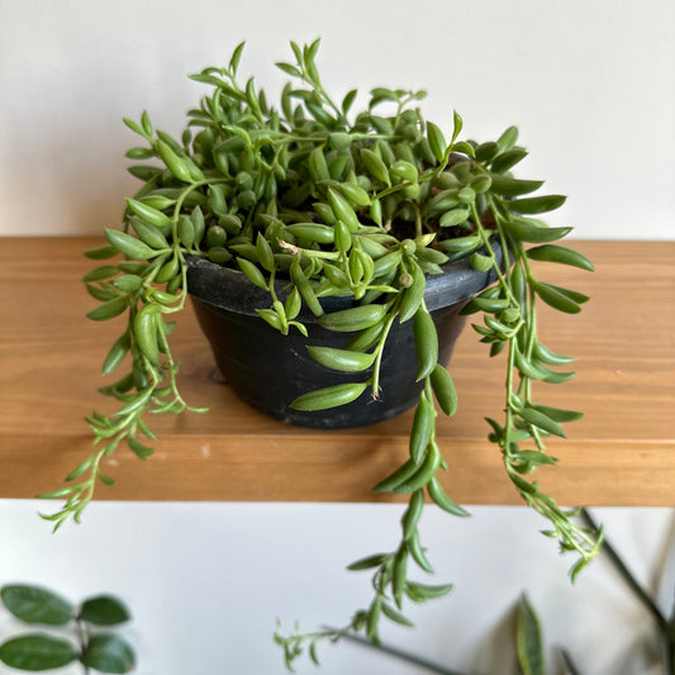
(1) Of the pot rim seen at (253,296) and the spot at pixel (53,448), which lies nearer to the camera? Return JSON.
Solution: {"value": "pot rim seen at (253,296)"}
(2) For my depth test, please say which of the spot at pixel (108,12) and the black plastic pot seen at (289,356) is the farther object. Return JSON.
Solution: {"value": "spot at pixel (108,12)"}
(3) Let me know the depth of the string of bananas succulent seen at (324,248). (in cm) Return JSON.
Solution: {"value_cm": 59.7}
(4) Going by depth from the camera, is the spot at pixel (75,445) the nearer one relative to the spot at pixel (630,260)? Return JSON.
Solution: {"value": true}
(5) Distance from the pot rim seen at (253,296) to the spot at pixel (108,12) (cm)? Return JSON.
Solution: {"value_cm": 31.8}
